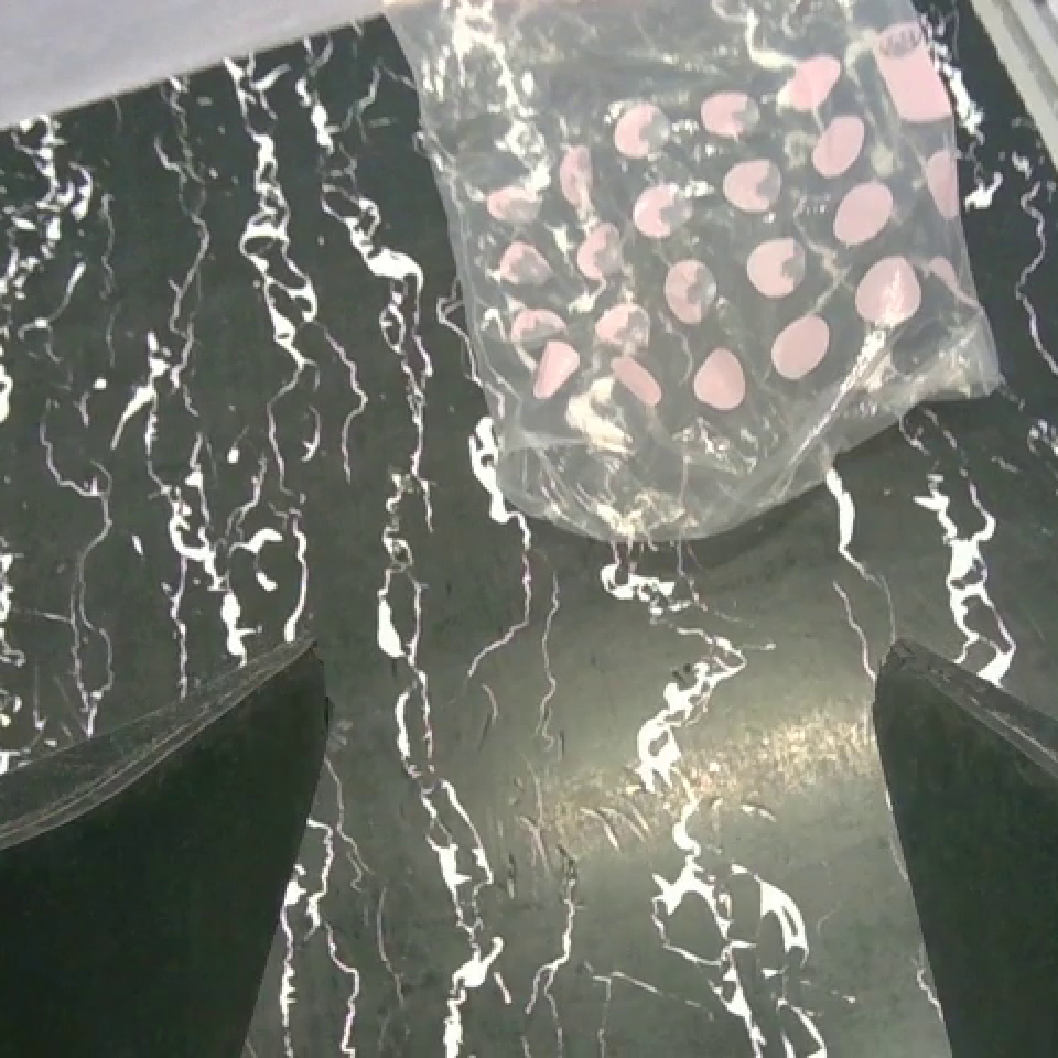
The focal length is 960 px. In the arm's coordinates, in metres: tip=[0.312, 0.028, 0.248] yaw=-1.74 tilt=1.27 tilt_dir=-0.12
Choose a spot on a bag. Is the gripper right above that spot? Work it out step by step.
Bag: at (695, 164)
Where the gripper would land: (702, 821)
Offset right in the picture ≈ 0.014 m
Offset up in the picture ≈ 0.277 m
Picture right, in the arm's axes = (cos(yaw), sin(yaw)) = (cos(-1.74), sin(-1.74)) = (-0.168, -0.986)
Picture up, in the arm's axes = (-sin(yaw), cos(yaw)) = (0.986, -0.168)
Move = offset right × picture right + offset up × picture up = 0.014 × (-0.168, -0.986) + 0.277 × (0.986, -0.168) = (0.271, -0.060) m
New position = tip + move = (0.312, 0.028) + (0.271, -0.060) = (0.583, -0.032) m
Distance to move = √(0.271² + (-0.060)²) = 0.278 m
Lined up (within 0.02 m)? 0.278 ≥ 0.02, so no
